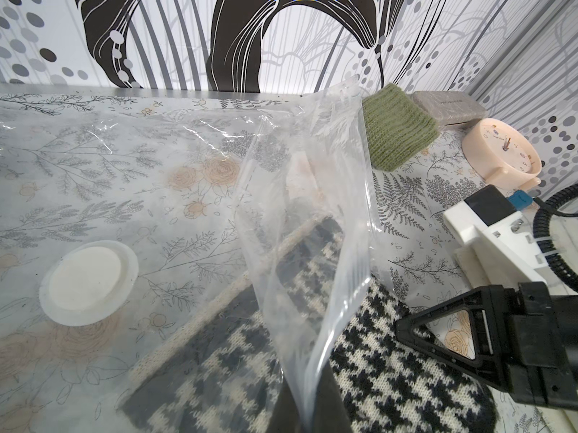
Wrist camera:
Q: What distance is the spot at [220, 58] from the camera at?
A) 21.1 cm
B) 52.3 cm
C) 82.3 cm
D) 33.2 cm
A: D
Q: What distance is the spot at [439, 333] from the camera at?
A) 5.0 cm
B) 8.5 cm
C) 14.5 cm
D) 24.6 cm
A: D
Q: Find the distance between the spot at [381, 295] and the camera.
A) 11.6 cm
B) 24.2 cm
C) 5.6 cm
D) 2.7 cm
A: B
